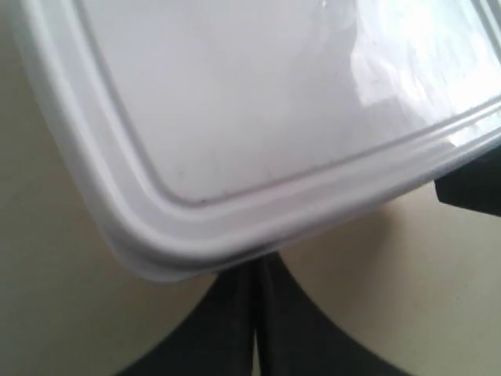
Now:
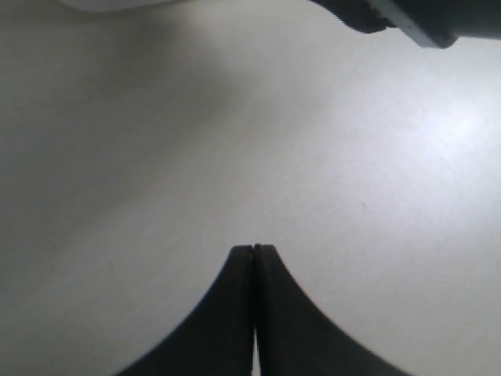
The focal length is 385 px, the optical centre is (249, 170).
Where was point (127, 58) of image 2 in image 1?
out of view
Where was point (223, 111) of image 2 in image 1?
out of view
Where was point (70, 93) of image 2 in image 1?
out of view
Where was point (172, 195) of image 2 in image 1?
out of view
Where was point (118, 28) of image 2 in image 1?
out of view
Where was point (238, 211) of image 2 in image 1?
out of view
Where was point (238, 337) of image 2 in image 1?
on the gripper
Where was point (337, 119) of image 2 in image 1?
out of view
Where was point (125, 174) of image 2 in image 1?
out of view
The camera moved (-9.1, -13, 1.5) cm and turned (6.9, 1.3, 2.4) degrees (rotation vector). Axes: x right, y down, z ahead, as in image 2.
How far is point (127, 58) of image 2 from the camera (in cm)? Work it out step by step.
In image 1: out of view, so can't triangulate
Estimated depth ~ 17.9 cm
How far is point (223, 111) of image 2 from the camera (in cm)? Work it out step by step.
In image 1: out of view, so can't triangulate
Estimated depth ~ 19.0 cm
